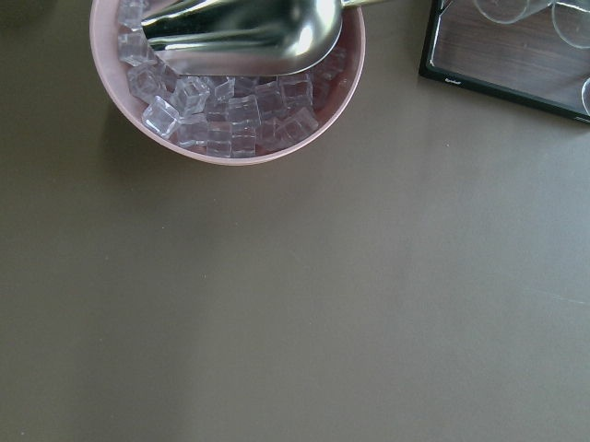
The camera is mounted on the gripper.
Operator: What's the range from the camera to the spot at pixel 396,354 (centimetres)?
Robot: Maybe 39.3 cm.
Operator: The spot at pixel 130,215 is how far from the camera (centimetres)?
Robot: 37.8 cm, roughly.
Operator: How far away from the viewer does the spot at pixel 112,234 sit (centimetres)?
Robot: The depth is 37.5 cm.
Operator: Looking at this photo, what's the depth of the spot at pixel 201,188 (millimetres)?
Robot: The depth is 389 mm.
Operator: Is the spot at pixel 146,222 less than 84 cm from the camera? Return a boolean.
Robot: true
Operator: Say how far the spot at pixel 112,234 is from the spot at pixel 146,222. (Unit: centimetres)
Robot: Roughly 3.0 cm in a straight line.
